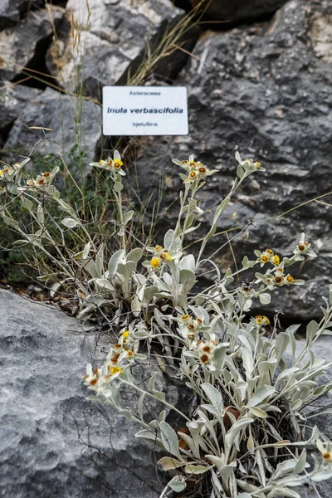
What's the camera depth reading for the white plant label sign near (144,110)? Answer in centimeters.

roughly 109.1 centimetres

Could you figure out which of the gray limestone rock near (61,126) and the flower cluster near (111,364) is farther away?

the gray limestone rock

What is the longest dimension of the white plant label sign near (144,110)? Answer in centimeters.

roughly 11.4 centimetres

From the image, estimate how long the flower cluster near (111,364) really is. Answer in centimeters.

roughly 6.1 centimetres

